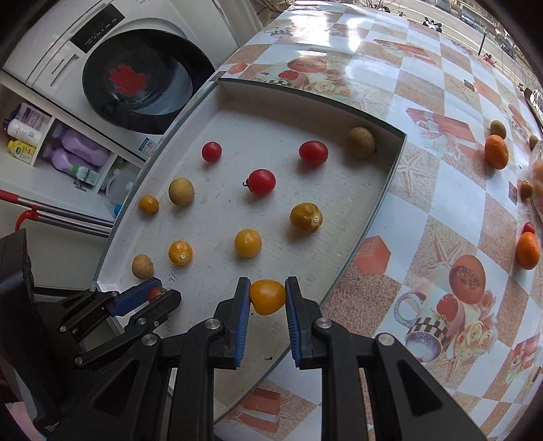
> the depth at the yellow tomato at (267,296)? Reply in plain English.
Along the camera's viewing axis, the yellow tomato at (267,296) is 4.4in out.
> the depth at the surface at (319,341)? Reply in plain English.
Along the camera's viewing axis, the surface at (319,341) is 2.9in out.
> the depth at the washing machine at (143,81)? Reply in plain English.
Along the camera's viewing axis, the washing machine at (143,81) is 16.1in out.
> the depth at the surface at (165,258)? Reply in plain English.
Along the camera's viewing axis, the surface at (165,258) is 7.6in out.
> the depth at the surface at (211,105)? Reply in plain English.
Along the camera's viewing axis, the surface at (211,105) is 8.2in out.
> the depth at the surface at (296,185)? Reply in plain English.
Along the camera's viewing axis, the surface at (296,185) is 6.7in out.
